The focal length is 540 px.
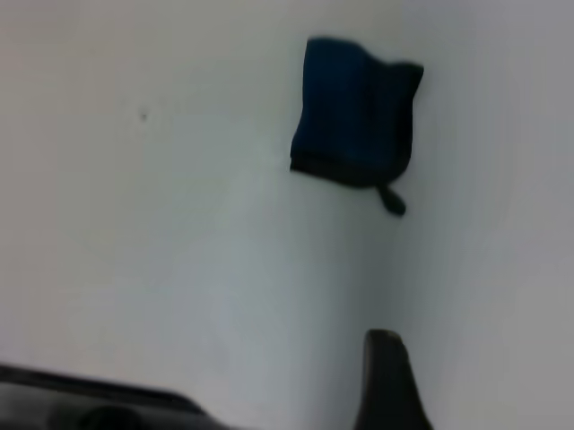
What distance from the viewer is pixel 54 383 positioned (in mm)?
466

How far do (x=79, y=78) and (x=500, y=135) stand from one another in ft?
1.164

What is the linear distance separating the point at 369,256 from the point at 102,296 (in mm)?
228

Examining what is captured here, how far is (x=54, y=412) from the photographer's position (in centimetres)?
46.1

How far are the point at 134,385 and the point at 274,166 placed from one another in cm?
22.1

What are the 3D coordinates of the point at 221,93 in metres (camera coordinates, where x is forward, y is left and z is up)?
(0.460, 0.051, 0.106)

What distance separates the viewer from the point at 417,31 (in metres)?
0.460

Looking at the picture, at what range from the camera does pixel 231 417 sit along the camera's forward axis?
466 mm

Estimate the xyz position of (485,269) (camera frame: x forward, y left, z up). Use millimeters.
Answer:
(461, -171, -42)

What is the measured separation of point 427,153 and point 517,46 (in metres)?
0.117

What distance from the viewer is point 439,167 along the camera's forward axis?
18.12 inches

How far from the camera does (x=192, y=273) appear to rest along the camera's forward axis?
0.463m

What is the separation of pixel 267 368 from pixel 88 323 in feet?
0.514

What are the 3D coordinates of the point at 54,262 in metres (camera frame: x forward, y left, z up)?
(0.464, 0.192, -0.037)

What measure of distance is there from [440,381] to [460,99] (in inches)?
9.34

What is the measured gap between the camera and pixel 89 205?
462 millimetres

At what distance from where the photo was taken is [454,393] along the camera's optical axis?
1.518 feet

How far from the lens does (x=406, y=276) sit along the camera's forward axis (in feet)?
1.514
